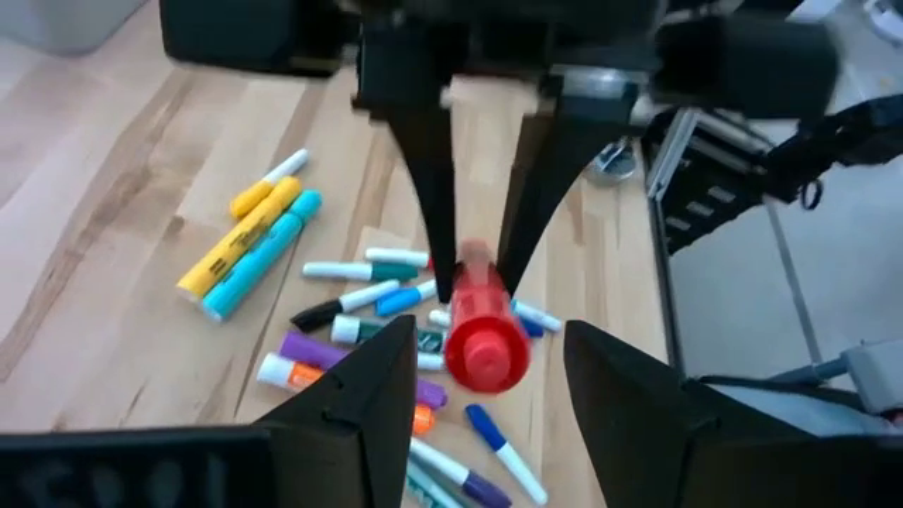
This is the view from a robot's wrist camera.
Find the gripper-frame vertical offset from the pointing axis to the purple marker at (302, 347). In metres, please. 0.104 m down
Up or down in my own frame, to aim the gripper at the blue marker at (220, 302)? Down
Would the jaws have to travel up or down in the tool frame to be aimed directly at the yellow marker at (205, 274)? Down
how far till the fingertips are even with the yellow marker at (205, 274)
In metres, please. 0.179 m
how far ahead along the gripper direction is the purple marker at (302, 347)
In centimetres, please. 16.7 cm
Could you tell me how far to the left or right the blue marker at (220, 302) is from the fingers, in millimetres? 163 mm to the left
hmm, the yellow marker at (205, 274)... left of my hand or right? Left
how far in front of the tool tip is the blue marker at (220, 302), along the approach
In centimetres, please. 17.0 cm
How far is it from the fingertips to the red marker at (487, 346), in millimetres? 17 mm
